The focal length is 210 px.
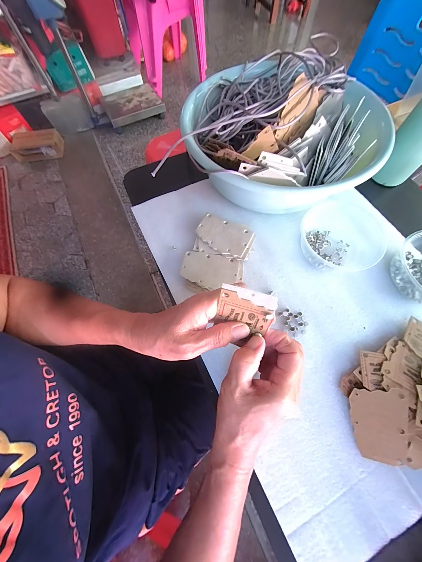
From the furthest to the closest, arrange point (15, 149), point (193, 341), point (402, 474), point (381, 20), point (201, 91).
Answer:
point (15, 149) > point (381, 20) > point (201, 91) > point (402, 474) > point (193, 341)

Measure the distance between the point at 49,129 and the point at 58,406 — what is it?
6.586ft

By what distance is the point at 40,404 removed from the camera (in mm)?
196

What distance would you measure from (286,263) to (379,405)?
20.5cm

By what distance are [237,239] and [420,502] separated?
364 millimetres

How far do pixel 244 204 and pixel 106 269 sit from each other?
1.06m

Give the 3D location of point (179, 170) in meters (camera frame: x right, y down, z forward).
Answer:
(-0.060, -0.212, 0.405)

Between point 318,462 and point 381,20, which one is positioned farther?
point 381,20

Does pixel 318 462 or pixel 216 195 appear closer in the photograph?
pixel 318 462

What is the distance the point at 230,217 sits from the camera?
1.188 feet

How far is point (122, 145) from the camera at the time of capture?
5.138 ft

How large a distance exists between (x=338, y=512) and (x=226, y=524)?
0.12 m

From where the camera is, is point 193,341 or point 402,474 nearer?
point 193,341

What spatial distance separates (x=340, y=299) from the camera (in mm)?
305

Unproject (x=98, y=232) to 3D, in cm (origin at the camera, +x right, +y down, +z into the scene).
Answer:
(-66.7, -28.7, 124.8)

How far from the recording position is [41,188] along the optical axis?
1.35 m

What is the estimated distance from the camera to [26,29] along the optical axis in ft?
3.72

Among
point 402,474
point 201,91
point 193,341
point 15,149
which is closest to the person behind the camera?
point 193,341

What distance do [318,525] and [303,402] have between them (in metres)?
0.11

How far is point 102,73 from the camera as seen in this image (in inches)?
64.21

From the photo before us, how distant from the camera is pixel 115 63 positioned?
1.57 m

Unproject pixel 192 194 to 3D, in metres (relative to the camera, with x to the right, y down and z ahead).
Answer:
(-0.033, -0.156, 0.378)

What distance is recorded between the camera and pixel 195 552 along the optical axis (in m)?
0.19
